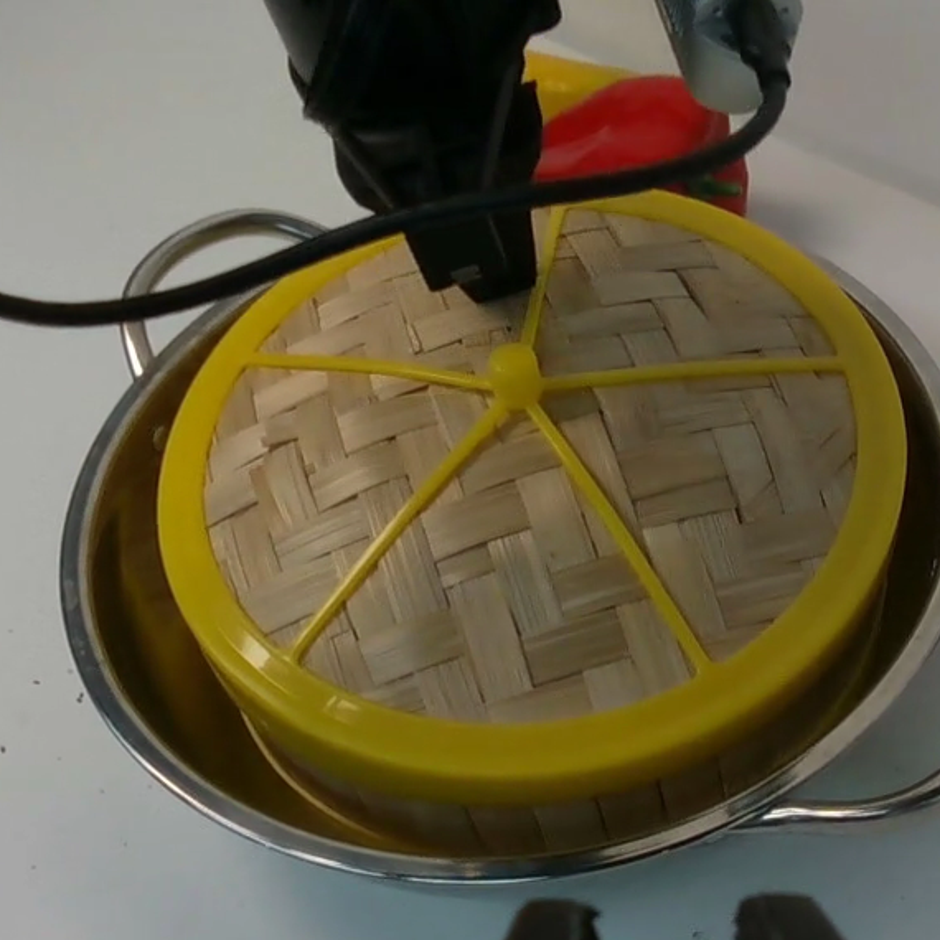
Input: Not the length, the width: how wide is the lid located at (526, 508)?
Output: My estimate is 21.9 centimetres.
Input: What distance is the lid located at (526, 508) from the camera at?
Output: About 43.3 centimetres from the camera.
